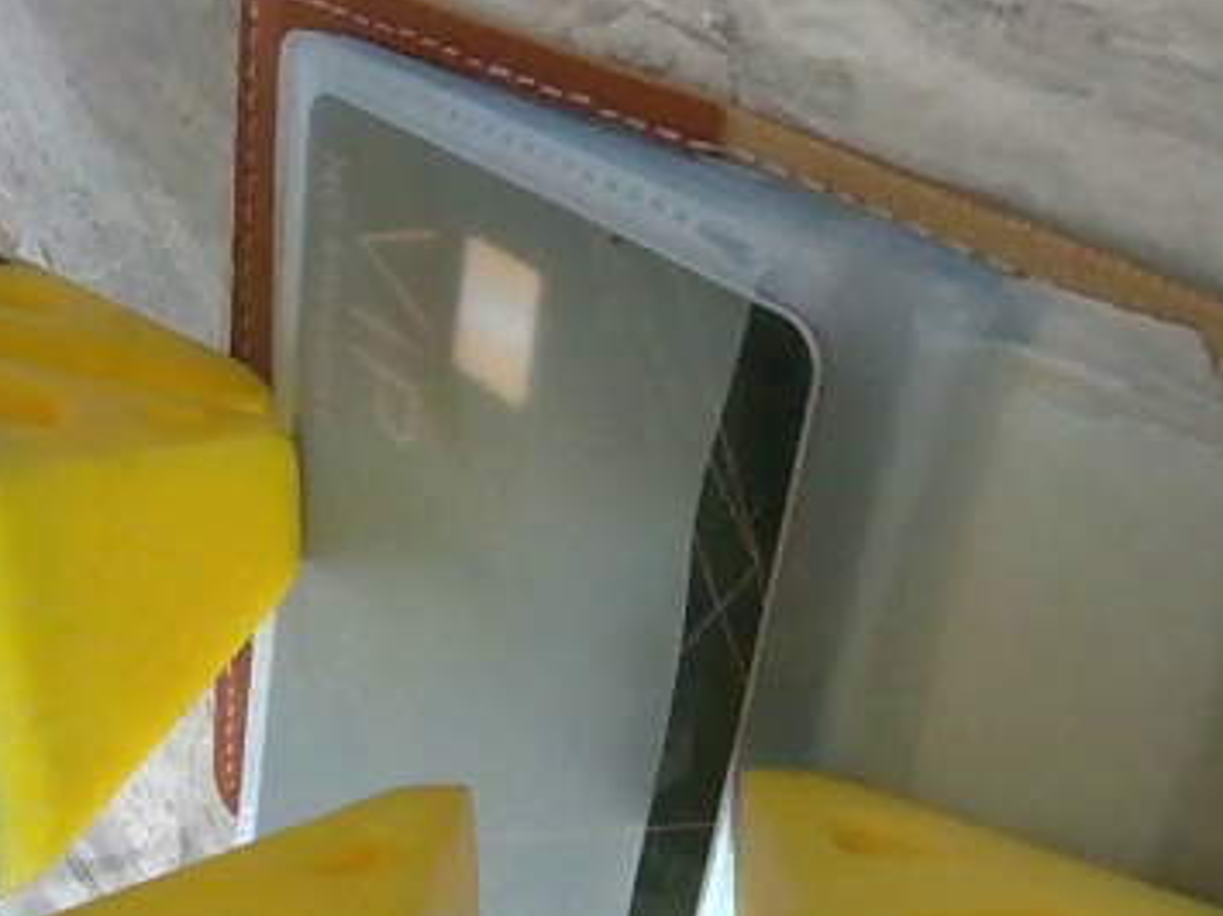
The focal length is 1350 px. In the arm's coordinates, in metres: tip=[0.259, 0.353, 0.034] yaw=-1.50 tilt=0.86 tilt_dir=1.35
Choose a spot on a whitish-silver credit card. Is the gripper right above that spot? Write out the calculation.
Whitish-silver credit card: at (504, 504)
Spot straight below the gripper: (678, 802)
Offset right in the picture: about -0.019 m
Offset up in the picture: about 0.018 m
Picture right, in the arm's axes = (cos(yaw), sin(yaw)) = (cos(-1.50), sin(-1.50)) = (0.071, -0.997)
Picture up, in the arm's axes = (-sin(yaw), cos(yaw)) = (0.997, 0.071)
Move = offset right * picture right + offset up * picture up = -0.019 * (0.071, -0.997) + 0.018 * (0.997, 0.071) = (0.017, 0.020) m
Target = tip + move = (0.259, 0.353) + (0.017, 0.020) = (0.276, 0.373) m
Distance to move = sqrt(0.017^2 + 0.020^2) = 0.026 m
Lined up (within 0.02 m)? 0.026 >= 0.02, so no
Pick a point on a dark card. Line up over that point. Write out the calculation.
Dark card: at (745, 542)
Spot straight below the gripper: (678, 802)
Offset right in the picture: about 0.004 m
Offset up in the picture: about 0.021 m
Picture right, in the arm's axes = (cos(yaw), sin(yaw)) = (cos(-1.50), sin(-1.50)) = (0.071, -0.997)
Picture up, in the arm's axes = (-sin(yaw), cos(yaw)) = (0.997, 0.071)
Move = offset right * picture right + offset up * picture up = 0.004 * (0.071, -0.997) + 0.021 * (0.997, 0.071) = (0.021, -0.002) m
Target = tip + move = (0.259, 0.353) + (0.021, -0.002) = (0.280, 0.351) m
Distance to move = sqrt(0.021^2 + (-0.002)^2) = 0.021 m
Lined up before moving (within 0.02 m)? 0.021 >= 0.02, so no
